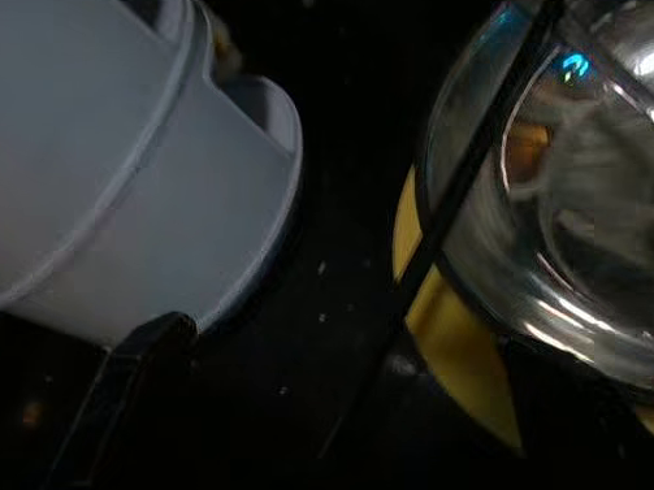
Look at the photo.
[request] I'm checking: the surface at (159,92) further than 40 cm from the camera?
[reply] No
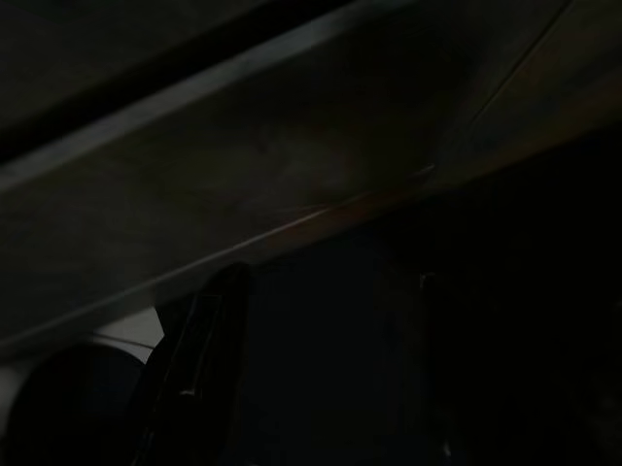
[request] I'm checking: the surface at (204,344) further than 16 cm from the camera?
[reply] No
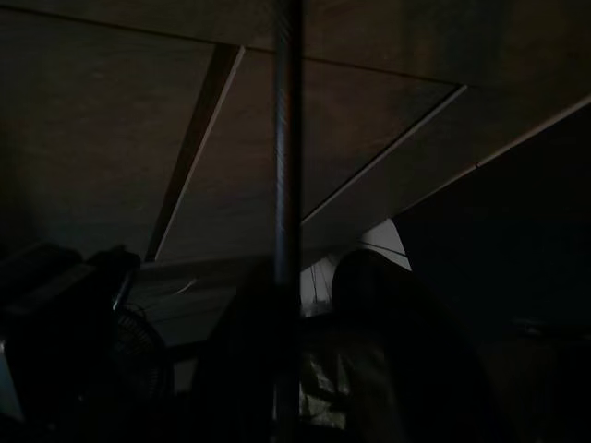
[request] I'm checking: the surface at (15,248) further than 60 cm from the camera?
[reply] No
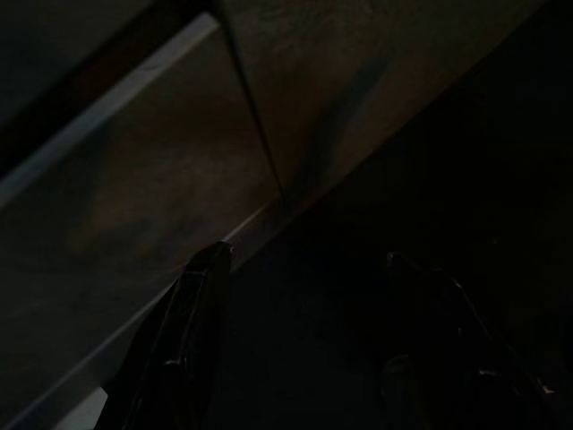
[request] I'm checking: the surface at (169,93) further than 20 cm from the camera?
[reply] No
